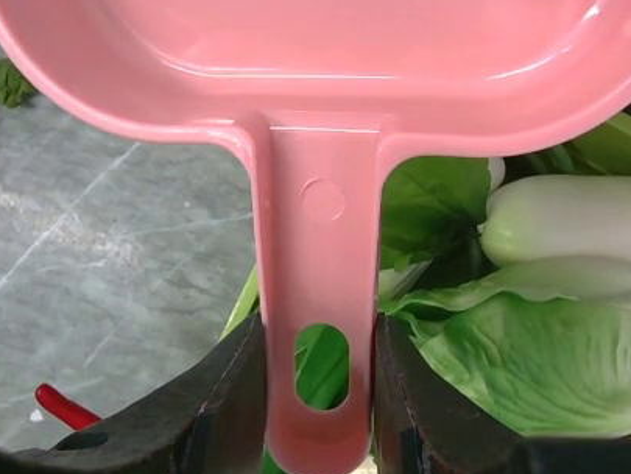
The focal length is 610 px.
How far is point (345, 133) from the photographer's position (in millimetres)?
120

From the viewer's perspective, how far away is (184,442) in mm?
76

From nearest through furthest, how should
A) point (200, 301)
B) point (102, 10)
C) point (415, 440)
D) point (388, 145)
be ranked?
1. point (415, 440)
2. point (388, 145)
3. point (102, 10)
4. point (200, 301)

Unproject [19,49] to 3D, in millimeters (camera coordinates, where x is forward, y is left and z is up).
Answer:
(118, 56, 35)

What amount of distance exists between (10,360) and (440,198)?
31.0cm

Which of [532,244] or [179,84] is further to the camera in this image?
[532,244]

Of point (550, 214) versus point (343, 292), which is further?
point (550, 214)

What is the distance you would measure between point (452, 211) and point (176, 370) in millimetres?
223

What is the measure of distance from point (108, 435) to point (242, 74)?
3.49 inches

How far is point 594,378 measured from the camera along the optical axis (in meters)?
0.250

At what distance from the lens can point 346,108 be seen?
4.99 inches

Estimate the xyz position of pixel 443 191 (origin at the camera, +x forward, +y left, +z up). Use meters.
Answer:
(0.295, -0.062, 0.022)

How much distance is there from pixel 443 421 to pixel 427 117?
6.4cm

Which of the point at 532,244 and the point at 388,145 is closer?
the point at 388,145

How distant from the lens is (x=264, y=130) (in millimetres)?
122

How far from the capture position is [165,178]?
1.306 feet

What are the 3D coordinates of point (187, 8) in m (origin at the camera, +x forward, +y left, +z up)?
(0.137, 0.028, 0.050)

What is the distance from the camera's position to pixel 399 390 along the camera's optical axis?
0.096 metres

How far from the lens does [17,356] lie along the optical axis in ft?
1.370

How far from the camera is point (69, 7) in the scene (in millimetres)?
133

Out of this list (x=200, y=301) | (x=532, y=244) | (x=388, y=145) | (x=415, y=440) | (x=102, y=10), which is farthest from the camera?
(x=200, y=301)

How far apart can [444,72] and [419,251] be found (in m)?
0.179

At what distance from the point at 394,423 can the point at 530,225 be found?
244 mm
